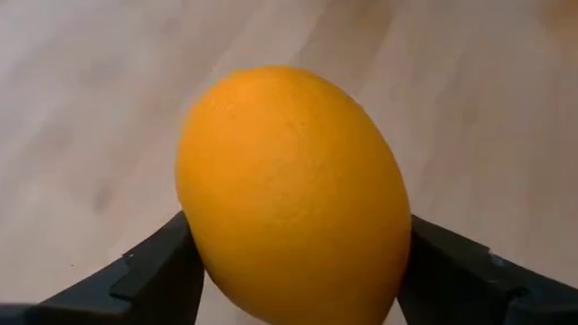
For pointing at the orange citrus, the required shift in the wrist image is up.
